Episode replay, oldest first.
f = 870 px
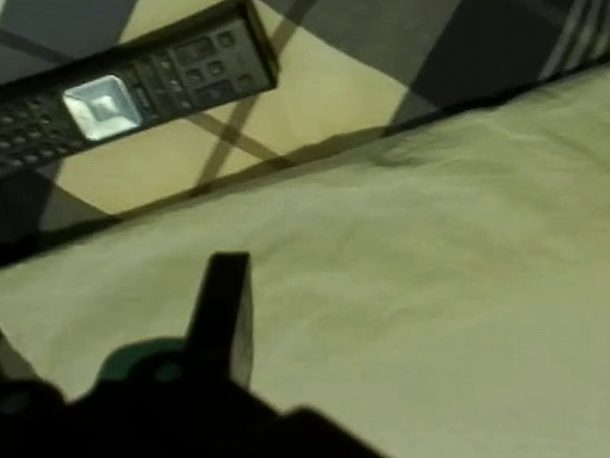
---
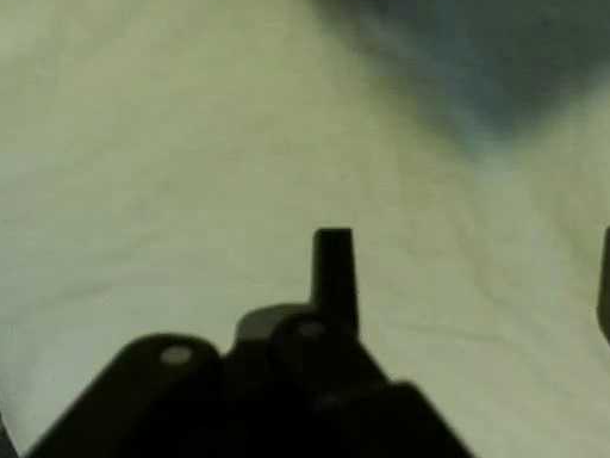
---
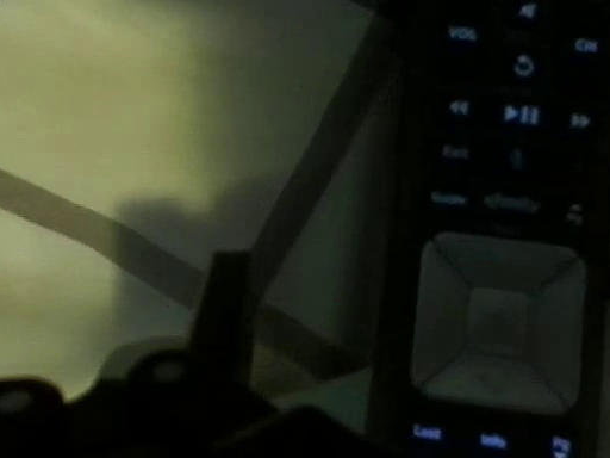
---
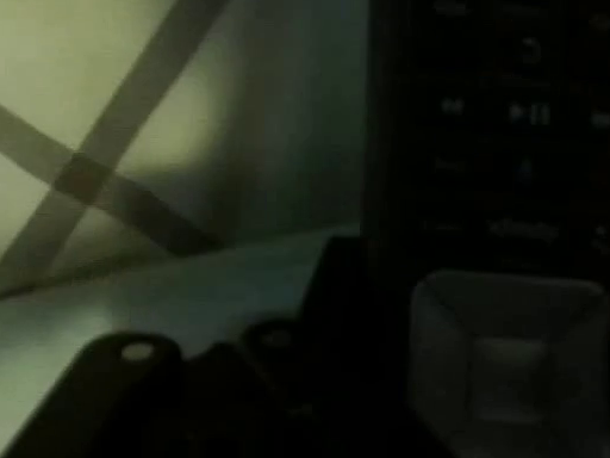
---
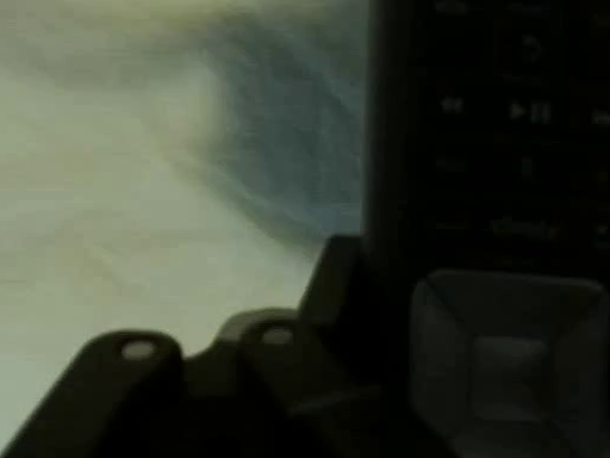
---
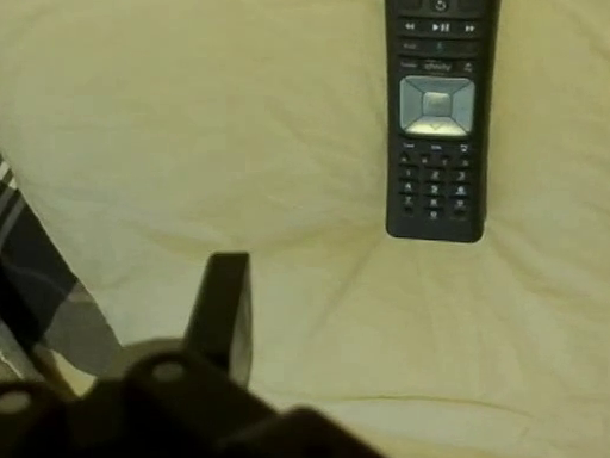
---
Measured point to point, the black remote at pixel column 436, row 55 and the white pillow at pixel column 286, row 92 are 0.083 m apart.
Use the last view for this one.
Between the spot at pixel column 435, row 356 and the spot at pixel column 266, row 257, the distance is 0.117 m.
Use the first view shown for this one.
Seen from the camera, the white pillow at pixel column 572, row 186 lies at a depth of 0.465 m.
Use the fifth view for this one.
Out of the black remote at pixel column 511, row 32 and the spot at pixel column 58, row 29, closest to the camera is the black remote at pixel column 511, row 32.
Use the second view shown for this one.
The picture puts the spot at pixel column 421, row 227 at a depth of 0.295 m.
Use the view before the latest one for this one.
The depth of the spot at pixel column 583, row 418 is 0.136 m.
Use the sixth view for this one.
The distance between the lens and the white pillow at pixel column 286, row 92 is 0.412 m.
